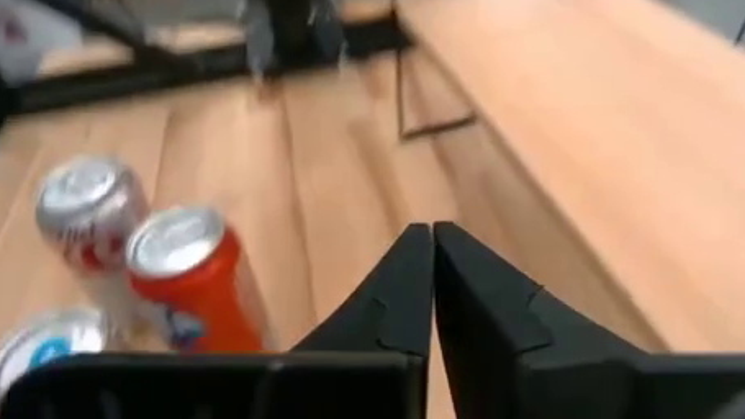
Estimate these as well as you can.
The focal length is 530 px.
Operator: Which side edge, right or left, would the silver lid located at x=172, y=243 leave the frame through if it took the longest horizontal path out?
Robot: right
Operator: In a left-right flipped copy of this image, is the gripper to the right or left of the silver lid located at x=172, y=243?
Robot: left
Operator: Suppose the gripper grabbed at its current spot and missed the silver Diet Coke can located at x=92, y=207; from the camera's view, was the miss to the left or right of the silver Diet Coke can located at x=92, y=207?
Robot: right
